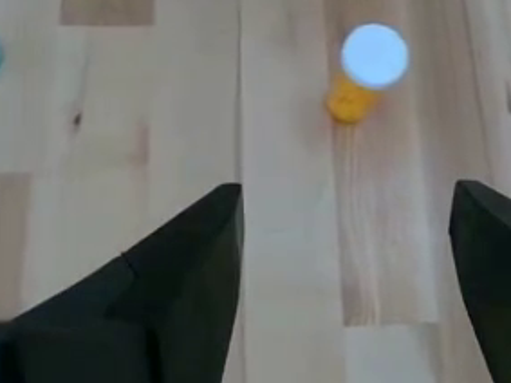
To push the small orange bottle at x=372, y=56 off the nearer of the photo's left and right edges, which side of it do I poke, left or right?
Left.
Were the small orange bottle at x=372, y=56 exchanged with an item placed at the very middle of the picture, in which direction, right or left, would the small orange bottle at x=372, y=56 be carried?
Left.
